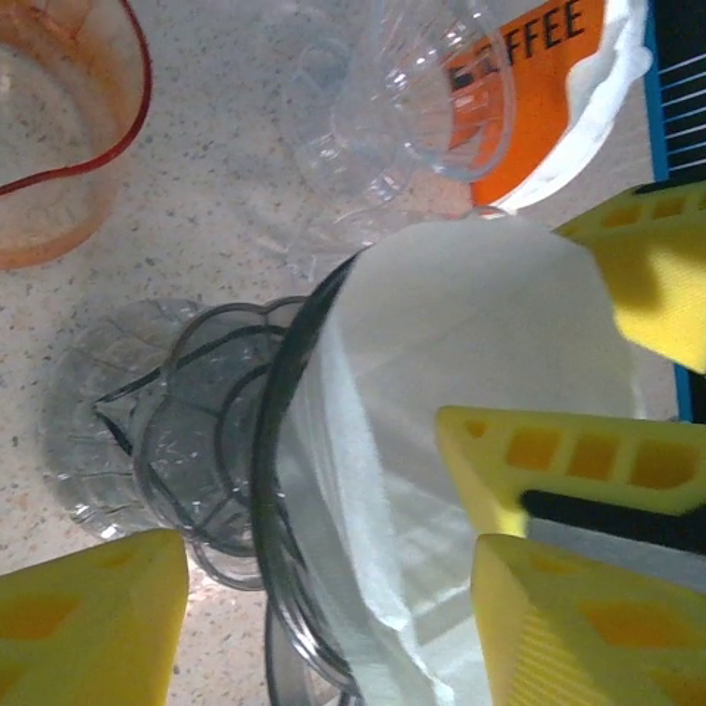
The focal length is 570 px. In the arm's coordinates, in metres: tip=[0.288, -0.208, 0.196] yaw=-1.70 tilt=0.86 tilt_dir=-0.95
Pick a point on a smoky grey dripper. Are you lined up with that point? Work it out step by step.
Smoky grey dripper: at (277, 486)
Spot straight below the gripper: (274, 543)
Error right in the image ≈ 0.001 m
Error up in the image ≈ 0.010 m
Image right, in the arm's axes = (cos(yaw), sin(yaw)) = (cos(-1.70), sin(-1.70)) = (-0.129, -0.992)
Image up, in the arm's axes = (-sin(yaw), cos(yaw)) = (0.992, -0.129)
Move = error right · image right + error up · image up = 0.001 · (-0.129, -0.992) + 0.010 · (0.992, -0.129) = (0.010, -0.002) m
New position = tip + move = (0.288, -0.208) + (0.010, -0.002) = (0.298, -0.210) m
Distance to move = √(0.010² + (-0.002)²) = 0.010 m
Lined up (within 0.02 m)? 0.010 < 0.02, so yes
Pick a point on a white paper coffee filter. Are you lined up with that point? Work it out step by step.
White paper coffee filter: at (468, 368)
Spot straight below the gripper: (274, 543)
Error right in the image ≈ 0.050 m
Error up in the image ≈ 0.033 m
Image right, in the arm's axes = (cos(yaw), sin(yaw)) = (cos(-1.70), sin(-1.70)) = (-0.129, -0.992)
Image up, in the arm's axes = (-sin(yaw), cos(yaw)) = (0.992, -0.129)
Move = error right · image right + error up · image up = 0.050 · (-0.129, -0.992) + 0.033 · (0.992, -0.129) = (0.026, -0.054) m
New position = tip + move = (0.288, -0.208) + (0.026, -0.054) = (0.314, -0.262) m
Distance to move = √(0.026² + (-0.054)²) = 0.060 m
Lined up (within 0.02 m)? 0.060 ≥ 0.02, so no
